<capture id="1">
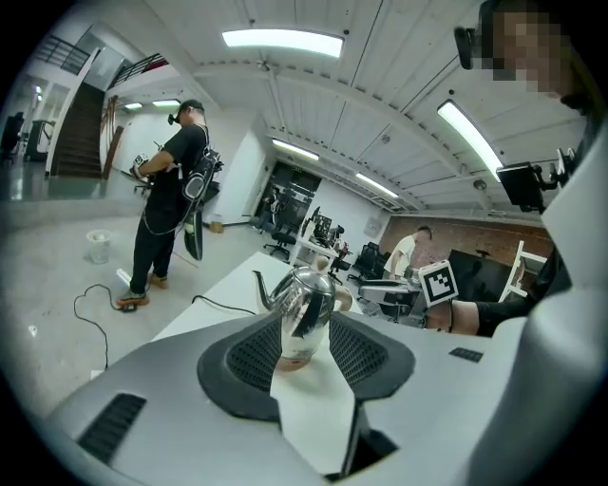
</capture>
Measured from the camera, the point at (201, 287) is 4.3 ft away.
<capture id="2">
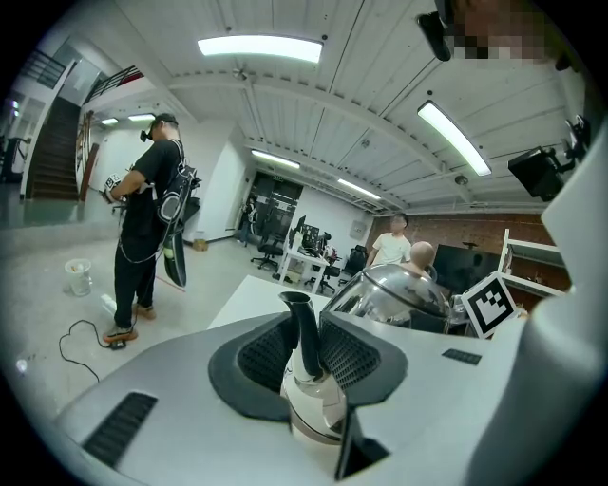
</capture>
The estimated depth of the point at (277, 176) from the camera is 15.4 ft.
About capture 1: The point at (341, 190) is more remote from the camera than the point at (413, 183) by 5.5 ft.
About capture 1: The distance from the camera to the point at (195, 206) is 2.9 ft.
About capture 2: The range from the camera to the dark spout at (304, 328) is 0.3 ft.
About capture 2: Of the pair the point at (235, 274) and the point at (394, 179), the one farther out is the point at (394, 179).
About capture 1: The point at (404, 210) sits 14.0 ft from the camera.
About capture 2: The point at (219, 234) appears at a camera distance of 12.3 ft.
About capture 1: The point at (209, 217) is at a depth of 9.2 ft.
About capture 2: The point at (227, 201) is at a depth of 11.9 ft.
